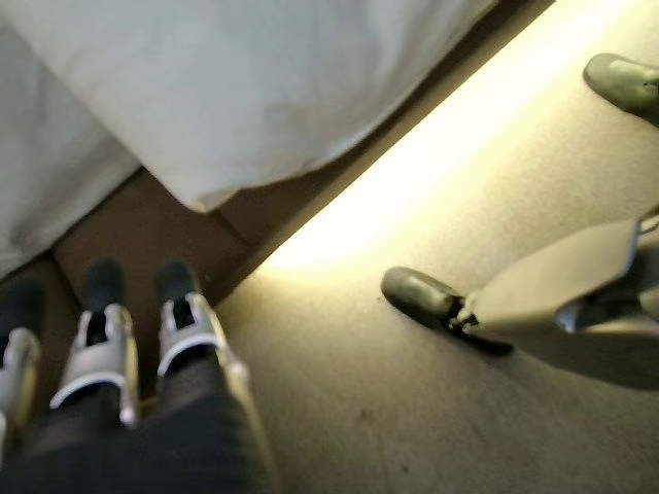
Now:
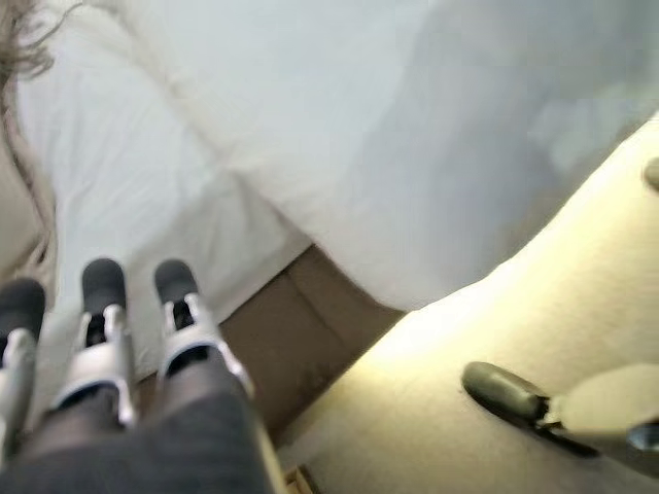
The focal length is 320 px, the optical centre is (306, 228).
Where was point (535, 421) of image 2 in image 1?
[449, 320]
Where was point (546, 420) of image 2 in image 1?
[459, 318]
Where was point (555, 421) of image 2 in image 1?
[469, 316]
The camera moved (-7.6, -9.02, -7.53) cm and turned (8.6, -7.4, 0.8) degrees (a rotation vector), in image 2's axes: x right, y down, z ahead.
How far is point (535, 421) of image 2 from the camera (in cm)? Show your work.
Same point in image 1: (449, 320)
Lens distortion: too large to triangulate
Estimated depth: about 50.6 cm
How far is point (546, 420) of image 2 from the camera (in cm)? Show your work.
Same point in image 1: (459, 318)
Lens distortion: too large to triangulate
Estimated depth: about 49.5 cm
